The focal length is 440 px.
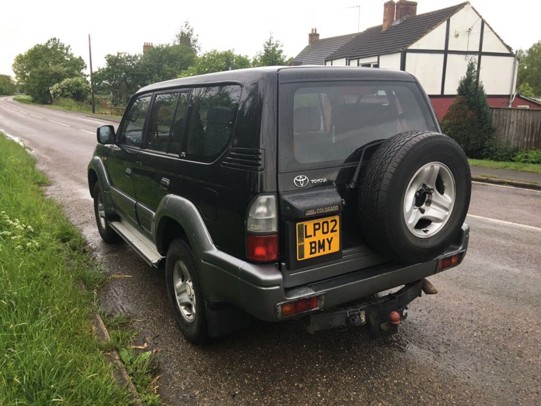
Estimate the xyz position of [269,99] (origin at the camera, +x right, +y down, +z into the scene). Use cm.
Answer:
(0, -61, 259)

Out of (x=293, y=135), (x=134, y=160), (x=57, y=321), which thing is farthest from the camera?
(x=134, y=160)

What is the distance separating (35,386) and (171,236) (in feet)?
4.63

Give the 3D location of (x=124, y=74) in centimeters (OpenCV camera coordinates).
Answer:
(-1545, -1361, 4662)

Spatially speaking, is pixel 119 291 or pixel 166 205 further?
pixel 119 291

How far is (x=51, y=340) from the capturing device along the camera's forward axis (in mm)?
2832

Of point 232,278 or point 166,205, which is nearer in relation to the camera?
point 232,278

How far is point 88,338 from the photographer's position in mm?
3049

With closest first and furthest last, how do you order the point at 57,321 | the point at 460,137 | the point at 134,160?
the point at 57,321 → the point at 134,160 → the point at 460,137

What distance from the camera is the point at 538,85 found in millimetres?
70312

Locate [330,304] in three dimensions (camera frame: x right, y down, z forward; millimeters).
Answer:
(360, 611, 2664)

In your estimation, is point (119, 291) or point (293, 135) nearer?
point (293, 135)

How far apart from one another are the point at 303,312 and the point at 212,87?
1654mm

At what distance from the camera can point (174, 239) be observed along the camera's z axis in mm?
3381

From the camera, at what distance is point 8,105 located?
191ft

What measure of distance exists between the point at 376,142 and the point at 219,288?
1.40 m

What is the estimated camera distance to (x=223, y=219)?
275 cm

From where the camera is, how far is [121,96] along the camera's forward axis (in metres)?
46.9

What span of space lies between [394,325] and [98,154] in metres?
4.16

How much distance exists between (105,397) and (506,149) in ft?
49.1

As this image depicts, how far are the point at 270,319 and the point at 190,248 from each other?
3.02ft

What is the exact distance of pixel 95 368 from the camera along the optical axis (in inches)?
105

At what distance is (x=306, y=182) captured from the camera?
2613 millimetres
